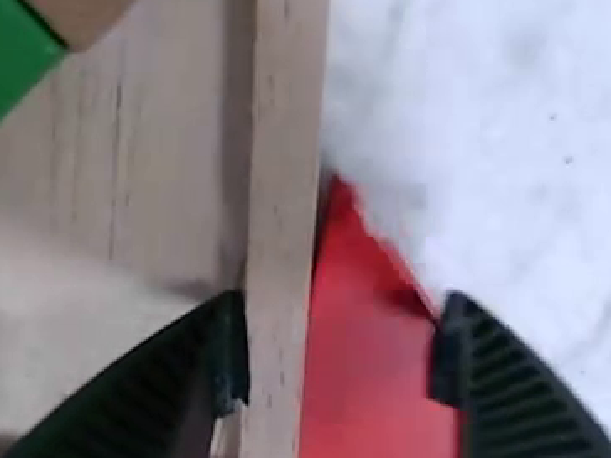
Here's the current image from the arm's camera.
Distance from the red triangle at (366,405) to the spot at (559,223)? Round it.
5 cm
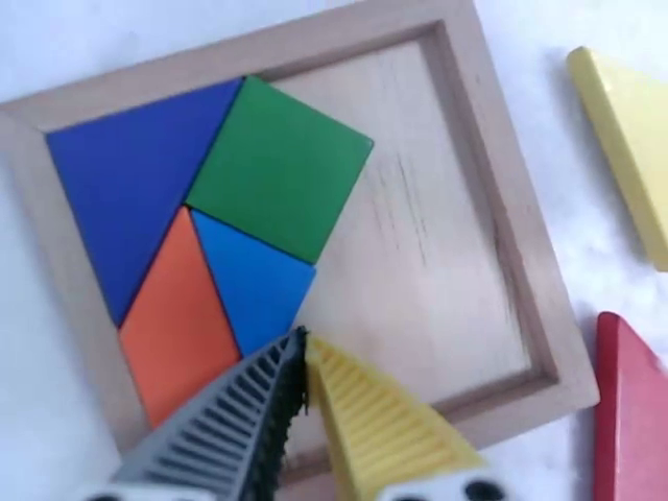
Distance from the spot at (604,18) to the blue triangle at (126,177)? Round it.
14 cm
